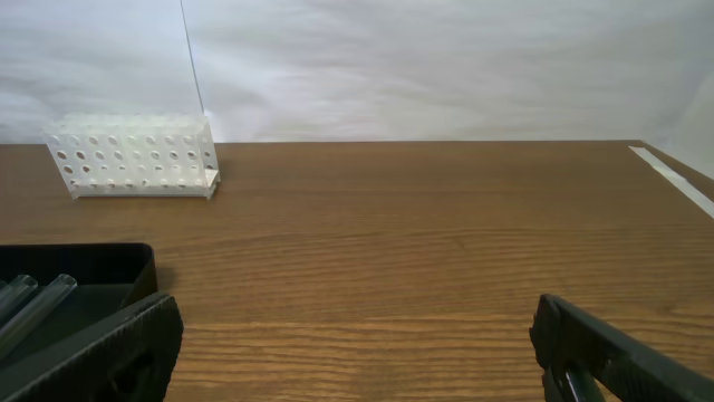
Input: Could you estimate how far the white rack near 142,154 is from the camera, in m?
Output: It's about 0.423 m away.
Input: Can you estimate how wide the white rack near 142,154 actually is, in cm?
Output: Somewhere near 9.6 cm.
